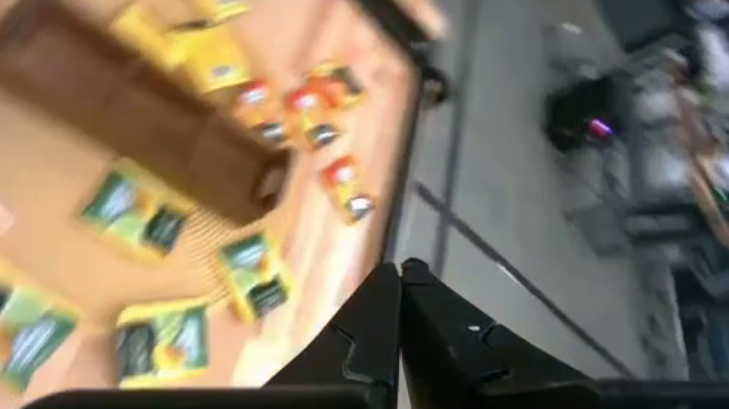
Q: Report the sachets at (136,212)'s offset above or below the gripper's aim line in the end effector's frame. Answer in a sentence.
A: Move the gripper 9.1 centimetres down.
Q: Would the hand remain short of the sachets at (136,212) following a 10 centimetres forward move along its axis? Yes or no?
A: Yes
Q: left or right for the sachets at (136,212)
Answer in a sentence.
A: For the sachets at (136,212), it's left.
